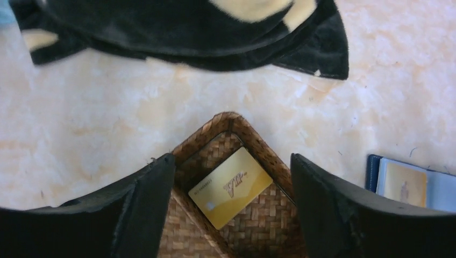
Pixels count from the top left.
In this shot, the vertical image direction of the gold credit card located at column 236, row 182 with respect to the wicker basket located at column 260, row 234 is up.
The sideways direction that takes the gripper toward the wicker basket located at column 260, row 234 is right.
